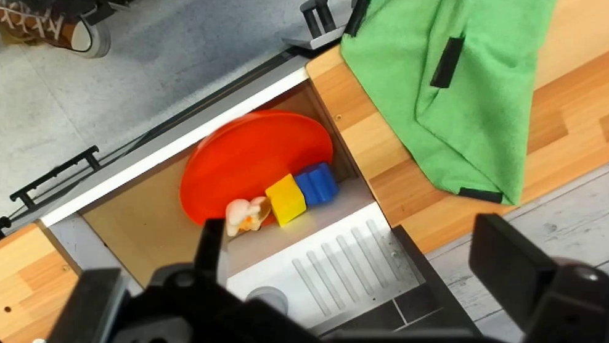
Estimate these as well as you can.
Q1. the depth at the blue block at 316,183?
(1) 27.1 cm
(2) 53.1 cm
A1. 2

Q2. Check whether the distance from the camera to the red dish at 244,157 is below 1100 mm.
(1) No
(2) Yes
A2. 2

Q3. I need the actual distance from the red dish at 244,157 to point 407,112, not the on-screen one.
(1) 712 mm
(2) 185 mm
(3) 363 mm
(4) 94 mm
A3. 2

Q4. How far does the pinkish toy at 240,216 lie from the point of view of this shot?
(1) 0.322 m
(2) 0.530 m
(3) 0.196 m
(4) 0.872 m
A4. 2

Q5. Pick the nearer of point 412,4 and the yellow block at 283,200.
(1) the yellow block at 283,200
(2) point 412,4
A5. 2

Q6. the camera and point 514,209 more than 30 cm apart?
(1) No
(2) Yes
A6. 2

